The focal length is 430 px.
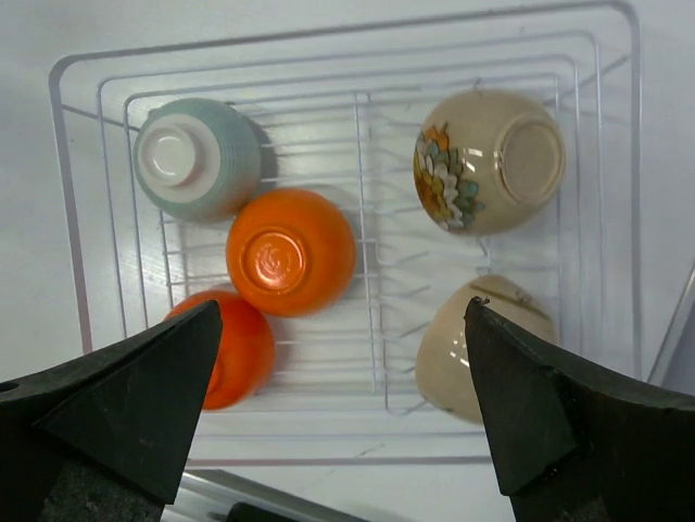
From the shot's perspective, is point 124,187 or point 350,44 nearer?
point 350,44

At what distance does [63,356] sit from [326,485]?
30.4cm

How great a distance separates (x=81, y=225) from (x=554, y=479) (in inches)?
18.63

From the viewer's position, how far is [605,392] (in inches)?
2.92

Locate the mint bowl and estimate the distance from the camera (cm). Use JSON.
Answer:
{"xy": [196, 158], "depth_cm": 32.7}

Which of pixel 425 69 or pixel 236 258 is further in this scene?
pixel 425 69

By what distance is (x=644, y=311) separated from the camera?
1.273 ft

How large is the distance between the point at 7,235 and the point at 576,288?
56.6cm

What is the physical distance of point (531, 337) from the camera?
11.0 centimetres

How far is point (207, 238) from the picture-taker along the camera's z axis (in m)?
0.417

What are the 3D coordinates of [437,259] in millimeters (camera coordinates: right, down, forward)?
(76, 1, 399)

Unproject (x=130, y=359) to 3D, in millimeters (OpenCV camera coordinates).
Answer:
(-50, 22, 94)

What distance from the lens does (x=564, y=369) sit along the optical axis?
0.289ft

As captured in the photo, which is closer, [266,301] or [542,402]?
[542,402]

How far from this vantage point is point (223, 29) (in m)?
0.397

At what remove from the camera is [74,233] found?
42.9cm

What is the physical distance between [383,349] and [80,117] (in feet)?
1.229

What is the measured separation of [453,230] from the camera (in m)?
0.324
